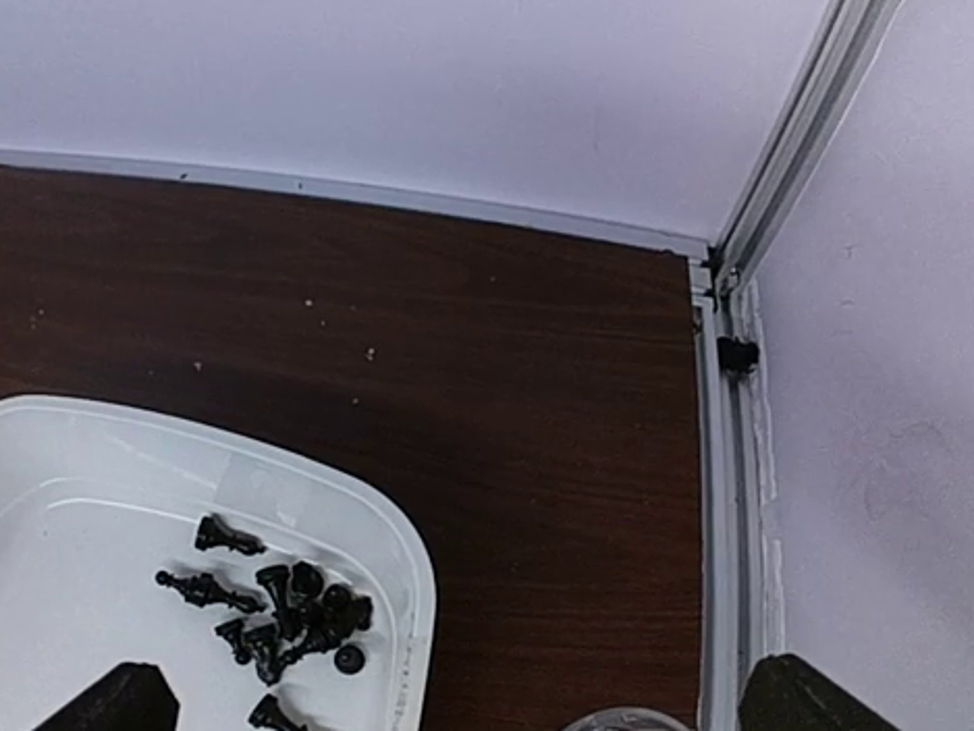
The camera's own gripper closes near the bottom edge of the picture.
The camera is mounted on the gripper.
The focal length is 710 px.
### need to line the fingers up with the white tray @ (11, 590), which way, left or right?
left

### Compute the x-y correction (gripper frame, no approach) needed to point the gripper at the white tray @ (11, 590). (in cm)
25.6 centimeters left; 18.3 centimeters down

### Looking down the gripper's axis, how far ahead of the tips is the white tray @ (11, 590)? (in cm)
around 18.5 centimeters

